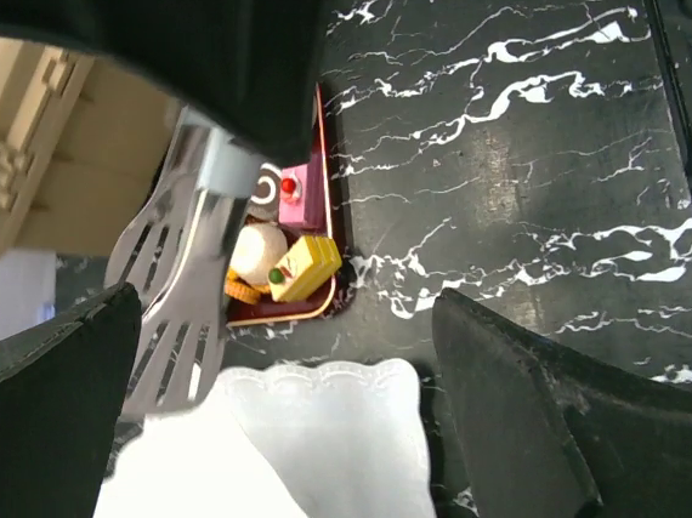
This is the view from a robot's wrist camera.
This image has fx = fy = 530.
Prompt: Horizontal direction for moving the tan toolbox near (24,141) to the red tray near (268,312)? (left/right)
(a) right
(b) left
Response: (a)

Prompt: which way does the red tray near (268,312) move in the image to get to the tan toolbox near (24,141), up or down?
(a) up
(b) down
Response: (a)

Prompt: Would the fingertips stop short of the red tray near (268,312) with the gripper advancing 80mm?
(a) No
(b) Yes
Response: (b)

